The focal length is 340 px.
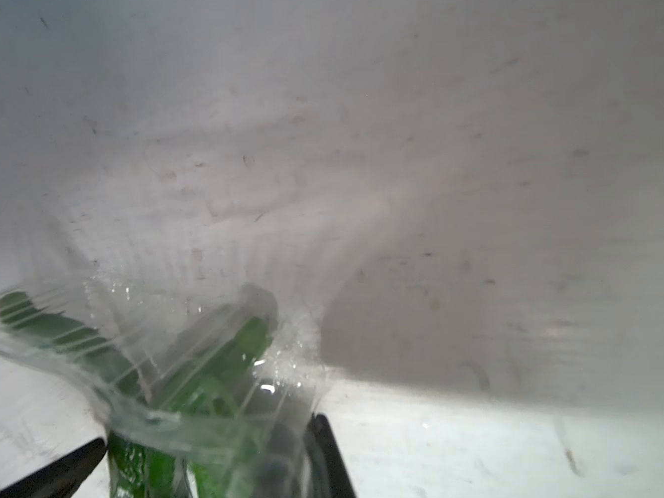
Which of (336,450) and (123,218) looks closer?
(336,450)

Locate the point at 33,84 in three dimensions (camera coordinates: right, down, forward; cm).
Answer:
(-10.2, -5.2, 10.3)

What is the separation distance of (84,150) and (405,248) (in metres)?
0.109

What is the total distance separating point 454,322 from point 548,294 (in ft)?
0.072

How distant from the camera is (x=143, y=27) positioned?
0.088 meters

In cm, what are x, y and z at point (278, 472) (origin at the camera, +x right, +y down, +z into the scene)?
(-1.6, 6.1, 9.8)

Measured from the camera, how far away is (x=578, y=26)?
68mm

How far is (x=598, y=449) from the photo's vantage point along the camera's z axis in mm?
94

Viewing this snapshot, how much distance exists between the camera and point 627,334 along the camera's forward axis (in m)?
0.084

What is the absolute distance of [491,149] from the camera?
7.8 centimetres

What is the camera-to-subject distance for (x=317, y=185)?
0.295 ft

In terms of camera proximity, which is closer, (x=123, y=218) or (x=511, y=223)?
(x=511, y=223)

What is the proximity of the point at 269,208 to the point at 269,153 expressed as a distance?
0.015 m

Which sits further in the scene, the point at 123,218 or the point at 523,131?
the point at 123,218

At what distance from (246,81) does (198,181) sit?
0.031 metres

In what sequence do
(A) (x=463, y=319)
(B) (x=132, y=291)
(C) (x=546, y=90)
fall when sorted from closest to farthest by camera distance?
(C) (x=546, y=90) → (A) (x=463, y=319) → (B) (x=132, y=291)

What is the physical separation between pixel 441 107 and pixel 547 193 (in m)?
0.029

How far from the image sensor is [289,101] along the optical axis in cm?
8.4

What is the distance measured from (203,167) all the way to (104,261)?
0.192ft

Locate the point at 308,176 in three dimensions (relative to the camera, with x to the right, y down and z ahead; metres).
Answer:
(-0.007, -0.018, 0.090)

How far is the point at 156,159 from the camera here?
0.326ft

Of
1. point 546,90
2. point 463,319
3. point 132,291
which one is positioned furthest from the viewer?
point 132,291

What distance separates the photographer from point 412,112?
0.259 feet
